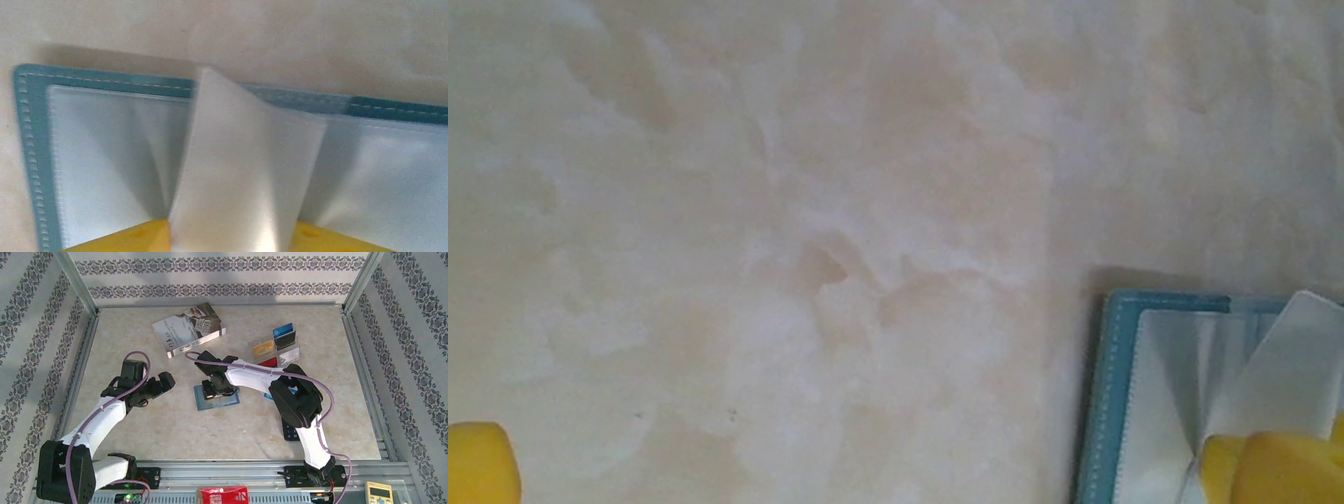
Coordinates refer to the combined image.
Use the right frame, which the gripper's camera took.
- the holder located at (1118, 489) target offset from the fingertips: right 73 mm; down 100 mm; forward 87 mm
